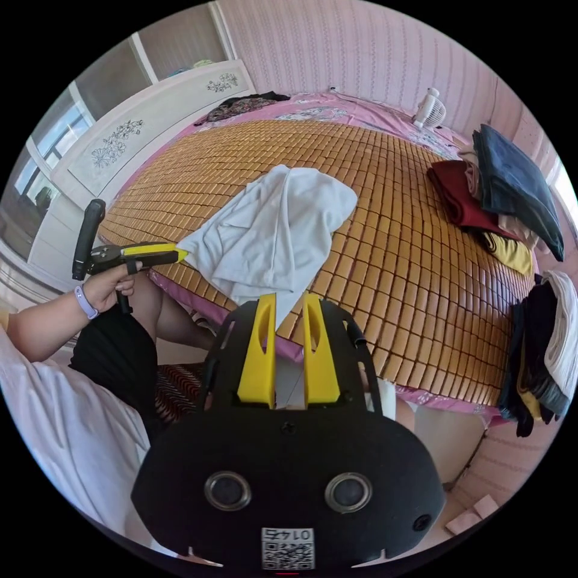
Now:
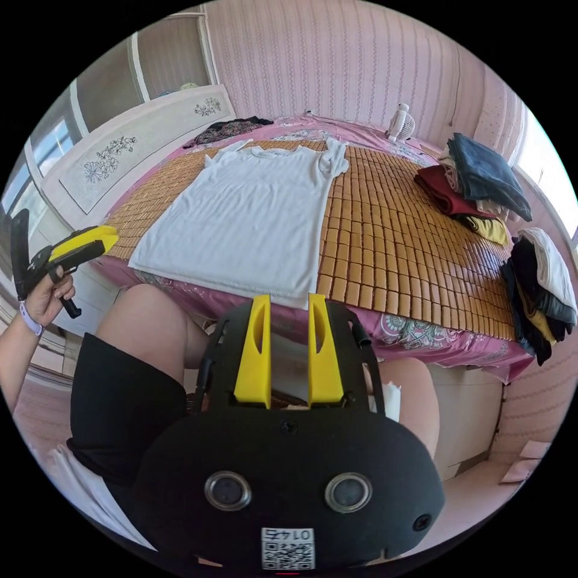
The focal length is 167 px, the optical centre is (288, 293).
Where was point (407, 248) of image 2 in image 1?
[371, 268]
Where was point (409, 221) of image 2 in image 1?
[393, 229]
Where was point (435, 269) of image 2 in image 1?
[403, 302]
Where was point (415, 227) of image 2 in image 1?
[398, 238]
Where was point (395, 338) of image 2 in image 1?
hidden
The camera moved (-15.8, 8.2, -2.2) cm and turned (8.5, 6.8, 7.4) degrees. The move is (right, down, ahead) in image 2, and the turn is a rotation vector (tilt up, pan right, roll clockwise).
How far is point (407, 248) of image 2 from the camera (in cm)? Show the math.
Same point in image 1: (371, 268)
Lens distortion: too large to triangulate
Depth by eye ≈ 30.8 cm
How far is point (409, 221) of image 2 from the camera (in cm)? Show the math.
Same point in image 1: (393, 229)
Lens distortion: too large to triangulate
Depth by eye ≈ 34.8 cm
